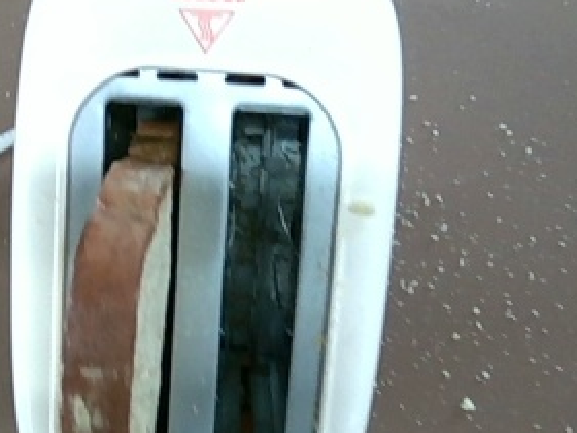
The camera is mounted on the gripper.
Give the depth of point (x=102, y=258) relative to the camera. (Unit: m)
0.200 meters from the camera.
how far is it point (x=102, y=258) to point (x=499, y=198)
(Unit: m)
Straight line: 0.284 meters.
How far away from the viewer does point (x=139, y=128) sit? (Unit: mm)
I'd estimate 274 millimeters.
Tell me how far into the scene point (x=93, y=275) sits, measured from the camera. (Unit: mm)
The depth is 198 millimeters.
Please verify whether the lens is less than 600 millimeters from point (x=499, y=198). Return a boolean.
true
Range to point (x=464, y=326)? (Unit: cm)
Around 44.7 centimeters.
